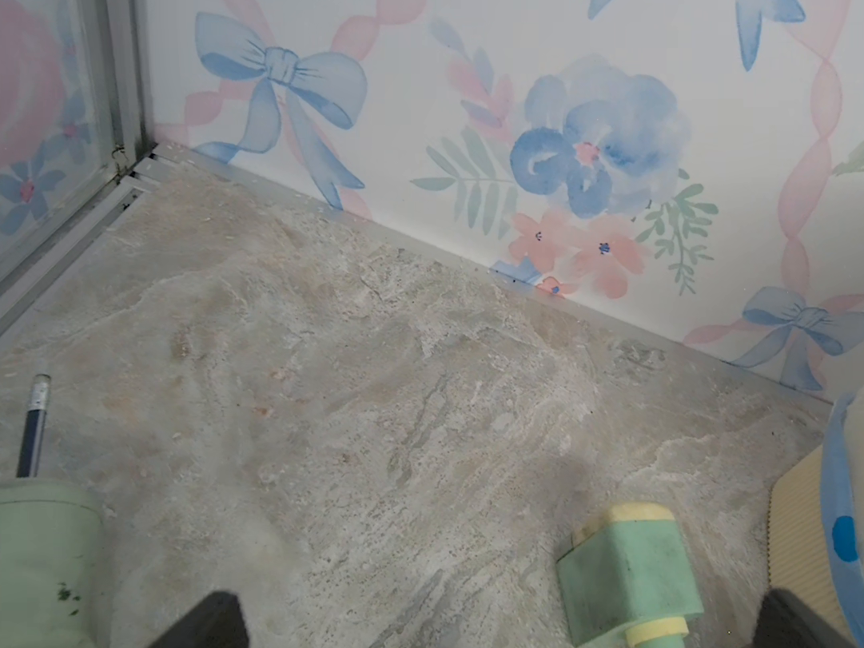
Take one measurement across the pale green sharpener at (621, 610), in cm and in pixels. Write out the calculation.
Physical span ≈ 8.4 cm
Opposite edges: (568, 627), (698, 588)
Span in pixels = √((698 - 568)² + (627 - 588)²) = 136 px
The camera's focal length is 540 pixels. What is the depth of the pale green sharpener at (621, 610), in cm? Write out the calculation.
Depth = focal length · physical span / span in pixels = 540 · 8.4 / 136 = 33.4 cm
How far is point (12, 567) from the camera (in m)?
0.197
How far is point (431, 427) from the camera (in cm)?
40.2
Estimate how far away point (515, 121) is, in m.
0.465
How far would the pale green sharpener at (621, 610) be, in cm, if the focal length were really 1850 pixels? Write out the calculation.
Depth = focal length · physical span / span in pixels = 1850 · 8.4 / 136 = 114.3 cm
